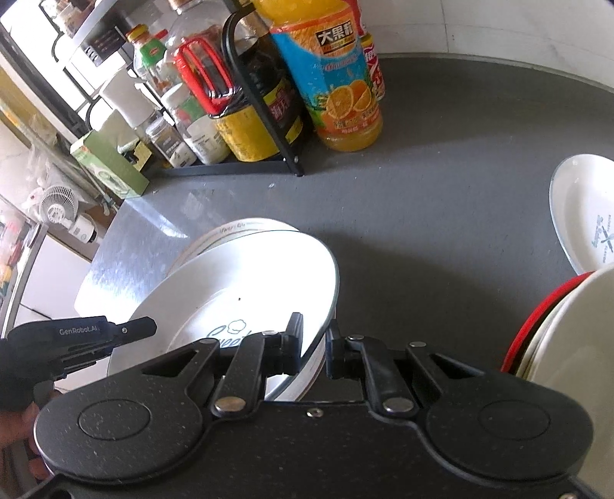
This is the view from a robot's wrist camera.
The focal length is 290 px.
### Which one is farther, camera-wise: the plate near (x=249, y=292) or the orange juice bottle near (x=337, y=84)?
The orange juice bottle.

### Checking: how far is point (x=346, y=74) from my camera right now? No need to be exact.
I'd estimate 23 cm.

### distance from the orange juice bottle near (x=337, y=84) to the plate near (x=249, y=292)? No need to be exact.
Best guess: 21 cm.

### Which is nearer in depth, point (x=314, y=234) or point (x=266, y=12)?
Point (x=266, y=12), I think.

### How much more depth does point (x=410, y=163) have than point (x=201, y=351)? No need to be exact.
Around 21 cm, I think.

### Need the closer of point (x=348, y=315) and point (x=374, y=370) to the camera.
That's point (x=374, y=370).

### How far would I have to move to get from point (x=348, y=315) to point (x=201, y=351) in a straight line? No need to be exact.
I'd say 17 cm.

